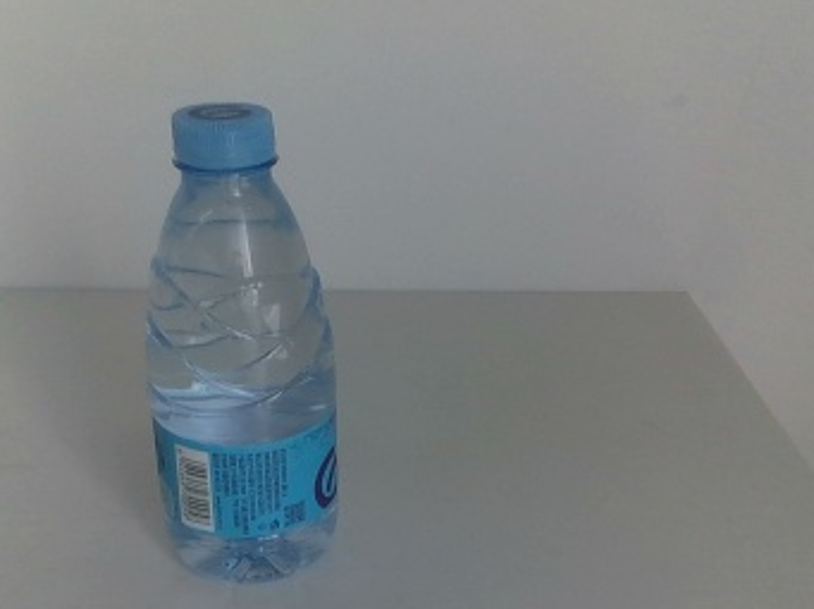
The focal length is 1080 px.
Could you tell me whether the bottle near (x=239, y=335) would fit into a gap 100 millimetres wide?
Yep

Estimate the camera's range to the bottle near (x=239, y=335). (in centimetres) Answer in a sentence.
The estimated depth of the bottle near (x=239, y=335) from the camera is 35.3 centimetres.

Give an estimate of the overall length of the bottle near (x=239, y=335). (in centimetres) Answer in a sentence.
Judging from the image, the bottle near (x=239, y=335) is about 16.6 centimetres long.

